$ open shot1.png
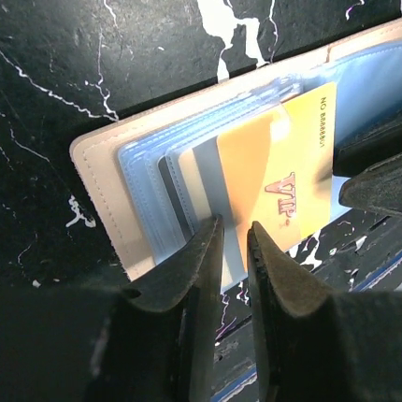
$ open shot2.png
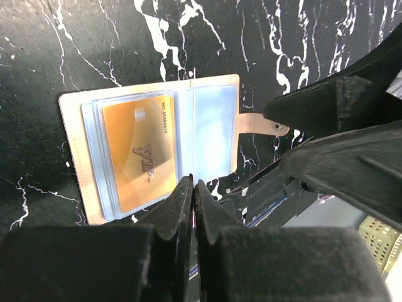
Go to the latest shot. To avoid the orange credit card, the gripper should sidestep right.
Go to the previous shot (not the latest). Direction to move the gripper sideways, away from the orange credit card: left.
